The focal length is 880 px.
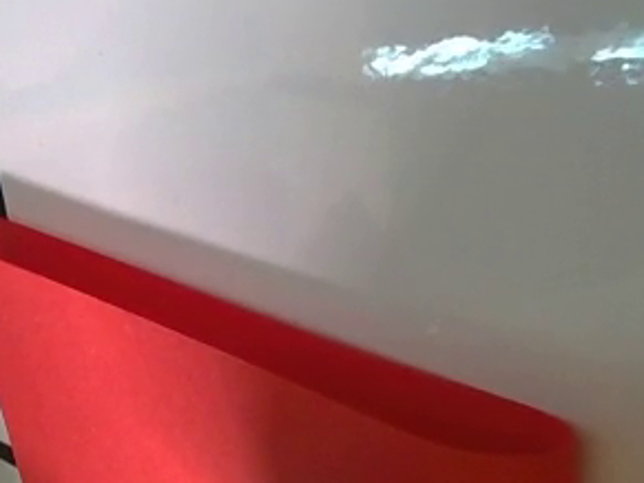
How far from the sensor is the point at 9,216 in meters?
0.124

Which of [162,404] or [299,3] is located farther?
[162,404]

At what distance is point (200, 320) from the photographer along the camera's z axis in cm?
9.9

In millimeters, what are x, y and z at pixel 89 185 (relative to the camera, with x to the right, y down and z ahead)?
(-29, -7, 107)

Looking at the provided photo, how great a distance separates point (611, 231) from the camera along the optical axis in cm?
6.4

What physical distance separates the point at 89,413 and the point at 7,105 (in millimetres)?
44

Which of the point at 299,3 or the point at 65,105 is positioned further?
the point at 65,105

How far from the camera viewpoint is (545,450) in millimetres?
73

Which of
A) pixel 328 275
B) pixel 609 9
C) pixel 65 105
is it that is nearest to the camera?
pixel 609 9

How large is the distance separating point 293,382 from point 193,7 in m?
0.039

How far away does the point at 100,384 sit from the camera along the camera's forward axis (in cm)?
11.5

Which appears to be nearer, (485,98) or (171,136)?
(485,98)

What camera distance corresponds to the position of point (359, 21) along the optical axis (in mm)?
74

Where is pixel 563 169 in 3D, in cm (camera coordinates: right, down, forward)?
(1.7, -0.5, 6.6)

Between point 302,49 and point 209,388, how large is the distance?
41mm

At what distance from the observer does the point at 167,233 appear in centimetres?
9.9

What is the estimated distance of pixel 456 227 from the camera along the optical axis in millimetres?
73

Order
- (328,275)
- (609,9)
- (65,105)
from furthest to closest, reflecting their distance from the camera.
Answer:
(65,105), (328,275), (609,9)

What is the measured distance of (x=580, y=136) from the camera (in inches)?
2.52

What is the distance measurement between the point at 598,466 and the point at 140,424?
0.062 metres

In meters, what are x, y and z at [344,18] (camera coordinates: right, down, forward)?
(0.002, -0.019, 0.075)

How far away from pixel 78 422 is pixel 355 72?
0.072 metres
